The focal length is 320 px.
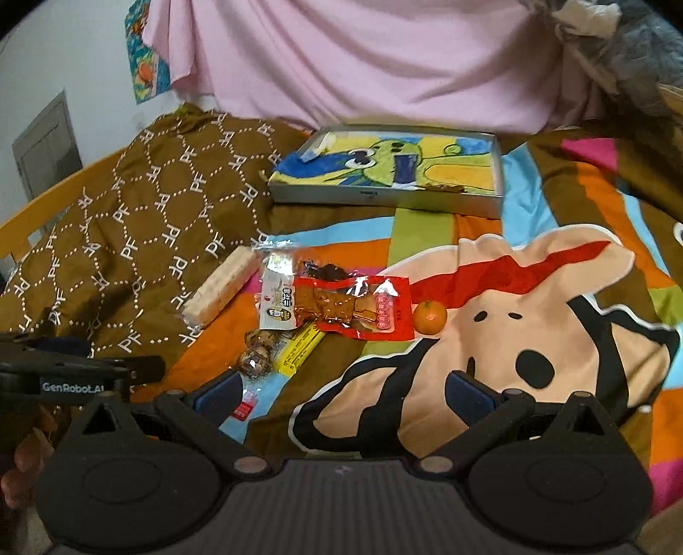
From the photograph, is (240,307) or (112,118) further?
(112,118)

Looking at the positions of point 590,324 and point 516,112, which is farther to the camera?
point 516,112

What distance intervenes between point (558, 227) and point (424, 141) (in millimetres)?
343

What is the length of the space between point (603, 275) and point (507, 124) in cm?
38.7

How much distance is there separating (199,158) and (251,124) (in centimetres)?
11.5

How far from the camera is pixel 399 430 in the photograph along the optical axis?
231 mm

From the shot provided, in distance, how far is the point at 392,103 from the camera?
52.2cm

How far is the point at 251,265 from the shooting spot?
0.405 meters

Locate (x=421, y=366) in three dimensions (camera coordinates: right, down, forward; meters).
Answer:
(0.069, 0.062, 0.276)

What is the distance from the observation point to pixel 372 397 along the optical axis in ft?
0.857

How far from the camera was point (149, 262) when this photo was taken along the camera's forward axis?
41.9cm

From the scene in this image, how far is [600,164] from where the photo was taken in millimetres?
308

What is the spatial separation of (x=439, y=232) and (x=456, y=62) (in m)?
0.378

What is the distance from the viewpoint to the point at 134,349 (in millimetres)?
302

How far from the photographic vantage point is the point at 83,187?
1.384 ft

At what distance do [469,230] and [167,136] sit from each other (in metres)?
0.564

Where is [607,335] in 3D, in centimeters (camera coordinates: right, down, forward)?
(21.3, 3.1, 19.0)

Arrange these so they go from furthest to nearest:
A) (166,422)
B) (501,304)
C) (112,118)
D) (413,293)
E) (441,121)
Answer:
1. (112,118)
2. (441,121)
3. (413,293)
4. (501,304)
5. (166,422)

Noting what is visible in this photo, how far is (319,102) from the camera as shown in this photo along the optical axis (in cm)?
55.7

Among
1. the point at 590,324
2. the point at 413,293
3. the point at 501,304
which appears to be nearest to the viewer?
the point at 590,324

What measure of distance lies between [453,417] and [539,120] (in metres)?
0.567

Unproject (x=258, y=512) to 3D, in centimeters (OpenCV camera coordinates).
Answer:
(-1.4, 3.6, 4.3)
